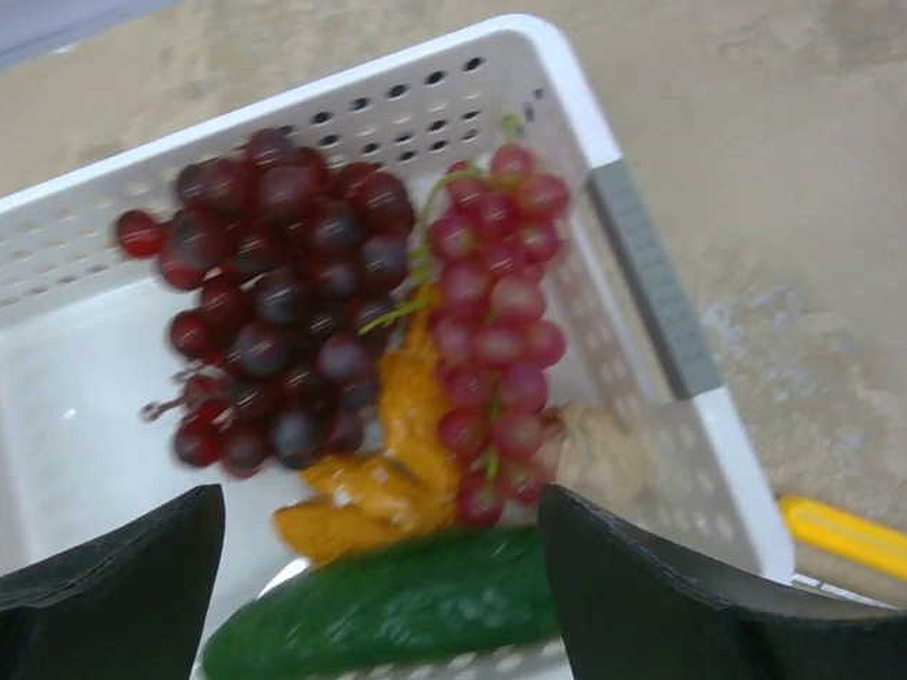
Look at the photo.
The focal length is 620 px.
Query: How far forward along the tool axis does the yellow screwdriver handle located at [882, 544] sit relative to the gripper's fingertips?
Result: ~1.4 in
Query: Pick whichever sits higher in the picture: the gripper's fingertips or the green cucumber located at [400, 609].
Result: the gripper's fingertips
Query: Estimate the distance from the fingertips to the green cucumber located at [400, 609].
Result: ~2.8 in
